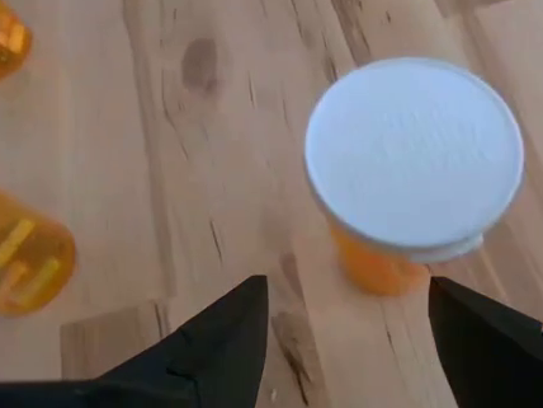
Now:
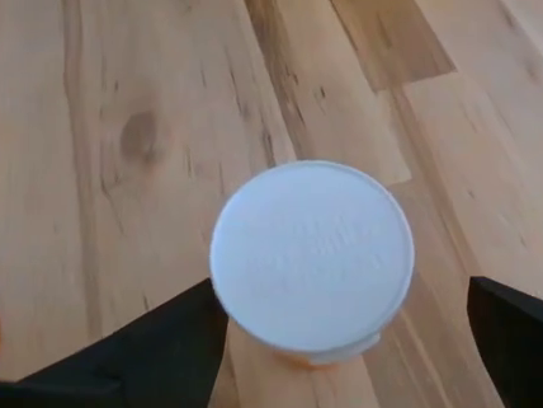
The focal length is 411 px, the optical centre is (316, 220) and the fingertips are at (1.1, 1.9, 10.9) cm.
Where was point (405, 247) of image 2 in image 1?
[513, 142]
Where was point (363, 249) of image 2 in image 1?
[466, 145]
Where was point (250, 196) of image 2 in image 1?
[343, 92]
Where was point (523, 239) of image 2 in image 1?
out of view
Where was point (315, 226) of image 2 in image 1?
[413, 121]
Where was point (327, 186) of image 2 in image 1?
[427, 79]
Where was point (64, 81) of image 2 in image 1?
[122, 11]
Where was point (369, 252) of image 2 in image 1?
[473, 147]
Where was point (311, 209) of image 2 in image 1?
[409, 103]
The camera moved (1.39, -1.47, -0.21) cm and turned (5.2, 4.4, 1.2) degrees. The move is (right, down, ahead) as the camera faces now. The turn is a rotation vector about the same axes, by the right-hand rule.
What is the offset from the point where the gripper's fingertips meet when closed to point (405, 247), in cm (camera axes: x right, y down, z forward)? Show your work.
In image 1: (513, 142)
Lens distortion: small
Without the rotation = (513, 142) rotated by (-5.2, -4.4, -1.2) degrees = (472, 178)
Parallax in y = 178 − 247 = -69 px
Pixels from centre = 178 − 220 = -42 px
Depth = (focal length × move down − pixels from centre × move ahead) / parallax = (411 × (-1.47) − (-42) × (-0.21)) / (-69) = (-604.17 − 8.82) / (-69) = -612.99 / (-69) = 8.9 cm
Right of the camera = (x − centre x) × depth / focal length = (405 − 316) × 8.9 / 411 = 1.9 cm
Down from the camera = (y − centre y) × depth / focal length = (247 − 220) × 8.9 / 411 = 0.6 cm
Offset = (right, down, depth) − fingertips = (1.9, 0.6, 8.9) − (1.1, 1.9, 10.9) = (0.8, -1.3, -2.0) cm
Between the fingers? no
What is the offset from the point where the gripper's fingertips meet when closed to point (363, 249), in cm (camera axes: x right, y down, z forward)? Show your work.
In image 1: (466, 145)
Lens distortion: small
Without the rotation = (466, 145) rotated by (-5.2, -4.4, -1.2) degrees = (428, 182)
Parallax in y = 182 − 249 = -67 px
Pixels from centre = 182 − 220 = -38 px
Depth = (focal length × move down − pixels from centre × move ahead) / parallax = (411 × (-1.47) − (-38) × (-0.21)) / (-67) = (-604.17 − 7.98) / (-67) = -612.15 / (-67) = 9.1 cm
Right of the camera = (x − centre x) × depth / focal length = (363 − 316) × 9.1 / 411 = 1.0 cm
Down from the camera = (y − centre y) × depth / focal length = (249 − 220) × 9.1 / 411 = 0.6 cm
Offset = (right, down, depth) − fingertips = (1.0, 0.6, 9.1) − (1.1, 1.9, 10.9) = (-0.1, -1.3, -1.8) cm
Between the fingers? maybe
